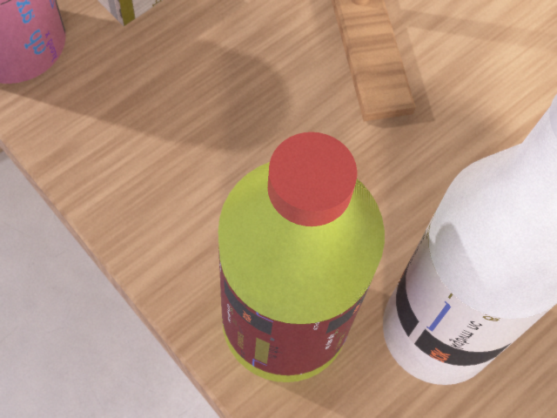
[request] does the bottle at (297, 258) exceed 390 millimeters in distance from the camera
(yes/no)
[reply] No
[request] Give the 3D distance separating the bottle at (297, 258) and the spot at pixel (446, 322). Measure in millimetres. No need to be exact.
[reply] As the crow flies, the bottle at (297, 258) to the spot at pixel (446, 322) is 86 millimeters.
[request] What distance is the spot at pixel (526, 198) from the camera at? Measure in millimetres. No need to be exact.
[reply] The z-distance from the camera to the spot at pixel (526, 198) is 275 millimeters.
